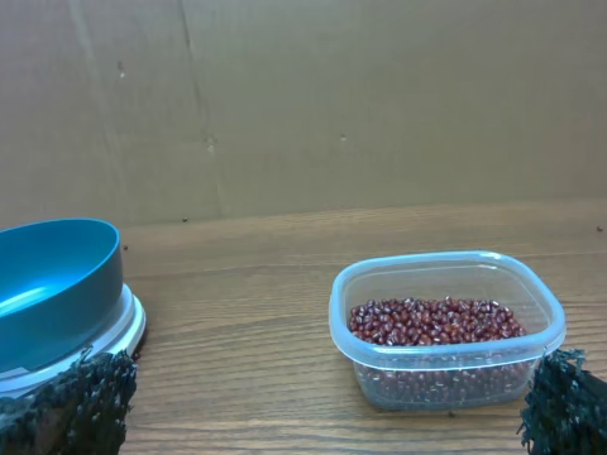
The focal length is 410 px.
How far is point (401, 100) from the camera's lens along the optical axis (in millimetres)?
552

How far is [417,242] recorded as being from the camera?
514mm

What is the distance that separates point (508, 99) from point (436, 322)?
1.248ft

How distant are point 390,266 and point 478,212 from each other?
0.971 ft

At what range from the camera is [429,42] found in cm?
51.5

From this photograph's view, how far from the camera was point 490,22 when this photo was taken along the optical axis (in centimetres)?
49.8

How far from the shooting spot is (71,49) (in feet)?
1.82

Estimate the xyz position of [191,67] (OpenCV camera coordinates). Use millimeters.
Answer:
(-147, -212, 555)

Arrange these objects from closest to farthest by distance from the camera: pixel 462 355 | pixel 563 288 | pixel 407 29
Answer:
pixel 462 355 → pixel 563 288 → pixel 407 29

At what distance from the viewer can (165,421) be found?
0.31m

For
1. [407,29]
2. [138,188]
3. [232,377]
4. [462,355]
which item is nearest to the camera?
[462,355]

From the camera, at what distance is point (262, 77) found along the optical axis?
55.3 cm

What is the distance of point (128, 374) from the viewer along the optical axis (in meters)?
0.10

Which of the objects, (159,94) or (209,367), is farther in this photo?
(159,94)

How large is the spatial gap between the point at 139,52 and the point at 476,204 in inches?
20.21

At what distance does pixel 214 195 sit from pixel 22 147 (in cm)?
28.1

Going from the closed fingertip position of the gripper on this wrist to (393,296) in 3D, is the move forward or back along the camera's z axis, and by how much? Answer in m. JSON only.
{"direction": "forward", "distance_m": 0.254}

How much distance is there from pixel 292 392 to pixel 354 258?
0.21 metres

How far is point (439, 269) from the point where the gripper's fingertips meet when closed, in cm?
26.8

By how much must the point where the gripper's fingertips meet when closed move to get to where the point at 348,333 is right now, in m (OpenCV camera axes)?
(0.023, 0.035, 0.175)

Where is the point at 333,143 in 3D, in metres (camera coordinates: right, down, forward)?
(0.043, -0.120, 0.586)

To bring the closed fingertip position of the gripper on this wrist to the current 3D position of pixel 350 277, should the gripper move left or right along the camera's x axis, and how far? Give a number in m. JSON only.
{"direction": "right", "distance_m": 0.032}

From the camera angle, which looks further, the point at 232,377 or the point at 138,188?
the point at 138,188

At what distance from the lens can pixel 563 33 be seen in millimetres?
497

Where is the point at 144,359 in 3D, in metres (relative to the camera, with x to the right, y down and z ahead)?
(-0.141, 0.118, 0.377)

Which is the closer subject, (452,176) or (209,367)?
(209,367)

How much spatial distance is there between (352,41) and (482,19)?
166mm
